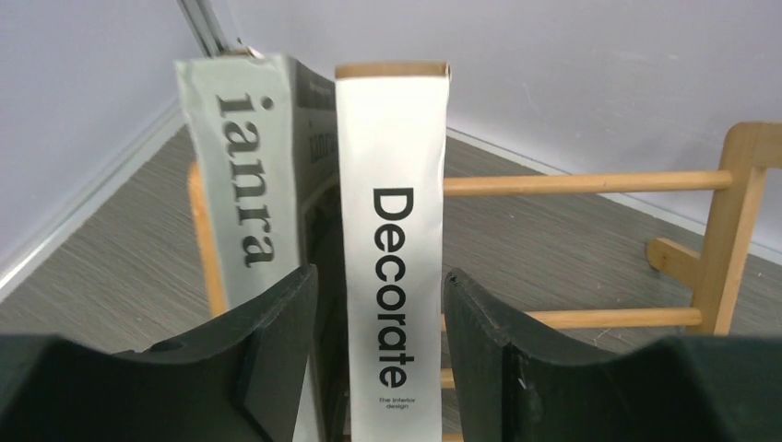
approach-axis distance from fingertips to the wooden rack seen at <707, 271> (millimeters): 95
lateral gap from the jaws to the wooden rack seen at <707, 271> (millimeters): 266 right
